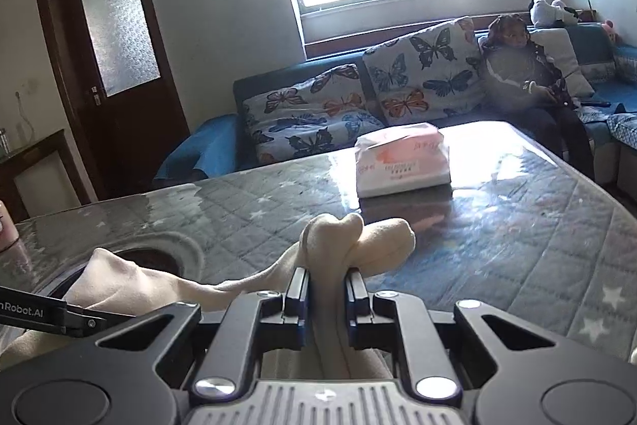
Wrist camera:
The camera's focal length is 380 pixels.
- Is the width of the white tissue pack above 2.7 inches? Write 1 for yes and 0 for no.
= 1
